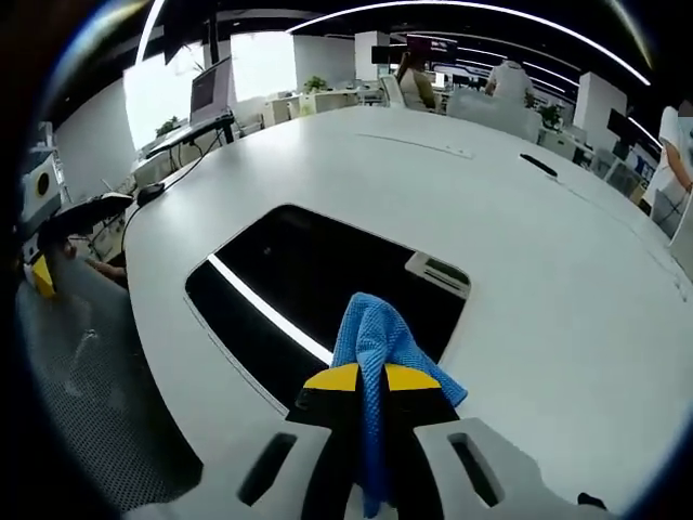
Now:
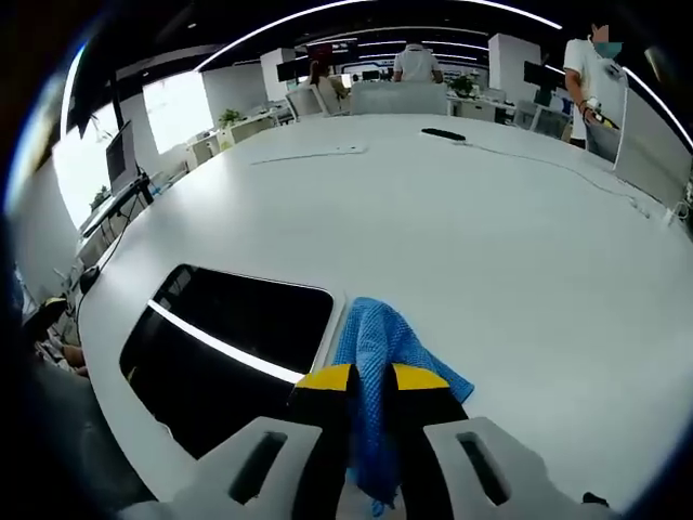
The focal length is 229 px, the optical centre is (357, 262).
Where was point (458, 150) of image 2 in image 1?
[550, 183]
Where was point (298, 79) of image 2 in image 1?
[390, 65]
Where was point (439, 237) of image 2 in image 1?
[540, 257]
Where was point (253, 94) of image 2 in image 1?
[342, 69]
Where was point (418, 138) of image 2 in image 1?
[516, 160]
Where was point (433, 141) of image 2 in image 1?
[529, 168]
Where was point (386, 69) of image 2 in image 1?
[476, 78]
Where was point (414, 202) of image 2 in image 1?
[520, 219]
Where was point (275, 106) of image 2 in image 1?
[363, 85]
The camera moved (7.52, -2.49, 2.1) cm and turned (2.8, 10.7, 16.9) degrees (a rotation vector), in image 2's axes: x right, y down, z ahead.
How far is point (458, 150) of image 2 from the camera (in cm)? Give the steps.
Match in image 1: (550, 183)
Lens distortion: too large to triangulate
Estimated depth ≈ 39.9 cm
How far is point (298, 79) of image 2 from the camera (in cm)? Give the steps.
Match in image 1: (390, 65)
Lens distortion: too large to triangulate
Estimated depth ≈ 290.2 cm
